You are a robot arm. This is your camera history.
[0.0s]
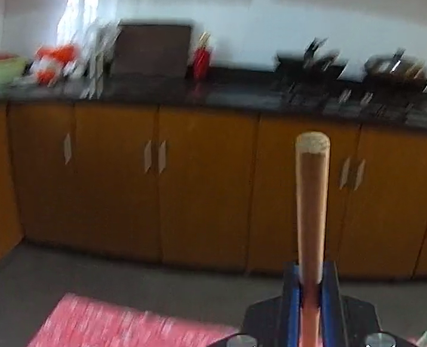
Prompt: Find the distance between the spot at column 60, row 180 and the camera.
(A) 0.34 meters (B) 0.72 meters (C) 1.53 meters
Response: (C) 1.53 meters

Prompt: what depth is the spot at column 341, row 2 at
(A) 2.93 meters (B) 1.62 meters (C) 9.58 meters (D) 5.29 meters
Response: (B) 1.62 meters

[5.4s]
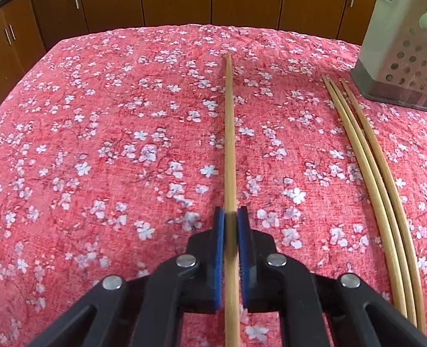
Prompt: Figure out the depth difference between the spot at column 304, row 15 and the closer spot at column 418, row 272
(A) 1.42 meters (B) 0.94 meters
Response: (B) 0.94 meters

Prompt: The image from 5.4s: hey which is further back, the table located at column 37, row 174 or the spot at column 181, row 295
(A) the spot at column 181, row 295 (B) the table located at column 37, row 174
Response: (B) the table located at column 37, row 174

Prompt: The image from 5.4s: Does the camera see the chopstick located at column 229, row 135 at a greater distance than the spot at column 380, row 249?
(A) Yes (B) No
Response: (A) Yes

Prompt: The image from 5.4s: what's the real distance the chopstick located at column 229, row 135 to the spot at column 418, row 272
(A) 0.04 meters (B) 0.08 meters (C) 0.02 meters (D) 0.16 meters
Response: (D) 0.16 meters

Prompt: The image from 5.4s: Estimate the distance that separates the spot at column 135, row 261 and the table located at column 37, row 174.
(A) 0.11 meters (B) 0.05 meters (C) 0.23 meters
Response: (A) 0.11 meters

